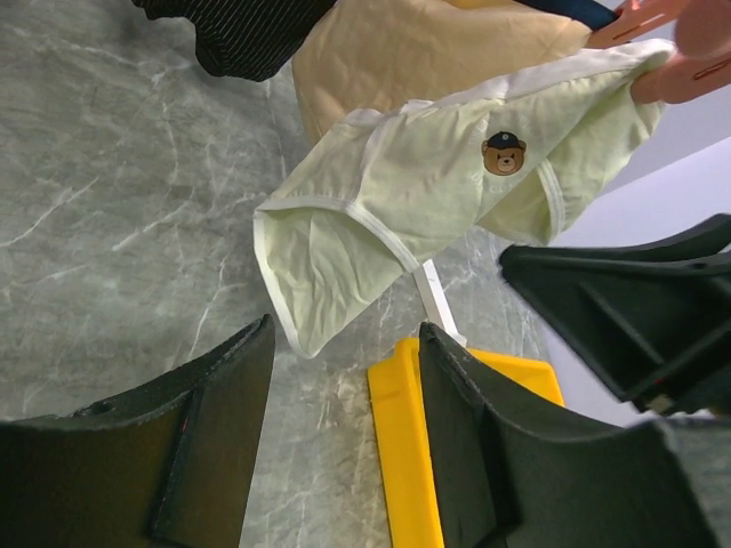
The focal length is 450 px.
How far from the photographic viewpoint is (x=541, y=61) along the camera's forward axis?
0.827 ft

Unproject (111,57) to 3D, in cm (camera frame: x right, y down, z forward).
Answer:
(-21.2, -18.4, 37.0)

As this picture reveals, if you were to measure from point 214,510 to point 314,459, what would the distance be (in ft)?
0.95

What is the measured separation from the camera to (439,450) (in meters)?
0.11

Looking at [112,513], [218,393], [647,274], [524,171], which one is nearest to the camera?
[112,513]

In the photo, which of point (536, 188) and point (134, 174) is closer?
point (536, 188)

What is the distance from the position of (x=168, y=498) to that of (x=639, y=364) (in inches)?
7.96

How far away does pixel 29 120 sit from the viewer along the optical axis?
0.985ft

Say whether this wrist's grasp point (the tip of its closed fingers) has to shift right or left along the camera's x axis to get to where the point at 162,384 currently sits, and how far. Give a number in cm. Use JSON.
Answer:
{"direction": "left", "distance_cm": 3.5}

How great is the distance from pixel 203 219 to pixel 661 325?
330mm

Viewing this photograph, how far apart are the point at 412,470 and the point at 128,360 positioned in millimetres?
241

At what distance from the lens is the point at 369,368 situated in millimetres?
452

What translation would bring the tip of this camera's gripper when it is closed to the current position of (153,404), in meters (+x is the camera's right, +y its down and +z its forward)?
(-0.031, 0.005, -0.072)

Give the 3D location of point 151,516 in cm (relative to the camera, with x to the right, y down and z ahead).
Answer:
(-3.3, 3.8, 6.9)

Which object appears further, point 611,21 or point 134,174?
point 134,174

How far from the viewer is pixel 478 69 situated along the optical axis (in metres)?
0.28

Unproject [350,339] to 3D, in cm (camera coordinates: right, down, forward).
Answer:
(-1.4, 6.4, 45.5)

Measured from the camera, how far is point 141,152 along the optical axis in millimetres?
356

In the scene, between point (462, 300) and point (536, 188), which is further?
point (462, 300)

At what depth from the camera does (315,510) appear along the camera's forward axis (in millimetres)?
349

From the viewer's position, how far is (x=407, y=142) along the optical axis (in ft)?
0.78

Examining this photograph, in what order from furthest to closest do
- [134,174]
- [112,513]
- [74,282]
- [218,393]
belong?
[134,174] → [74,282] → [218,393] → [112,513]

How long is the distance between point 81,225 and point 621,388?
334 millimetres

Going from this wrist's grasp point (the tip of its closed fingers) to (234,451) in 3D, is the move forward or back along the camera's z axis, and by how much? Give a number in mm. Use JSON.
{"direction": "back", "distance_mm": 42}

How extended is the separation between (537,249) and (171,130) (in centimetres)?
32.5

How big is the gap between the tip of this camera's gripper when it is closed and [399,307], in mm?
396

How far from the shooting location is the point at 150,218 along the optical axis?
34.0 cm
